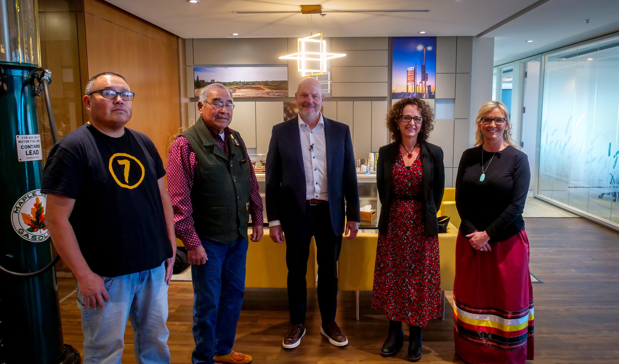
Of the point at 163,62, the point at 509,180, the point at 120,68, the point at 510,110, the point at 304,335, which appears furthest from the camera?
the point at 510,110

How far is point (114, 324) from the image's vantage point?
173 centimetres

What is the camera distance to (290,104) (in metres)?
7.22

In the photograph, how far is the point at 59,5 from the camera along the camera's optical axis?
164 inches

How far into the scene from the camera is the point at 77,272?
5.36ft

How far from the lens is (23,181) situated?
2.26m

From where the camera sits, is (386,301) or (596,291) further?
(596,291)

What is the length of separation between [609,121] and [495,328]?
17.6ft

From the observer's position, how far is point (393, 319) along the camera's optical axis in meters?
2.68

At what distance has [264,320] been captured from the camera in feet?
10.7

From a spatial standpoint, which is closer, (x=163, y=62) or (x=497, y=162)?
(x=497, y=162)

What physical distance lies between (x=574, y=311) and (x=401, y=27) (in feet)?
15.0

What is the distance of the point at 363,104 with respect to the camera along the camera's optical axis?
7188 millimetres

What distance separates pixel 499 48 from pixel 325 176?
6.78 metres

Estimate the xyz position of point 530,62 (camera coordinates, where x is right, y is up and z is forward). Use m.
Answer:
(4.64, 2.51, 8.47)

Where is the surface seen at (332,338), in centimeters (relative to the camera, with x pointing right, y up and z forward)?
(16, -110, 285)

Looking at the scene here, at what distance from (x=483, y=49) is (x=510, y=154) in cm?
537

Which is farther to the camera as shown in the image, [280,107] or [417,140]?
[280,107]

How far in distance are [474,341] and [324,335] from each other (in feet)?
3.37

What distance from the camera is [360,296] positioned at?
12.1 ft

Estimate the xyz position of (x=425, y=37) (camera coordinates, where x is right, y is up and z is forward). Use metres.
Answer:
(2.00, 2.50, 6.96)

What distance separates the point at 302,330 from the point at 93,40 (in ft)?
12.6

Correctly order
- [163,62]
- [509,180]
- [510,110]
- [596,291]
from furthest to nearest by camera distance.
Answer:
[510,110] → [163,62] → [596,291] → [509,180]
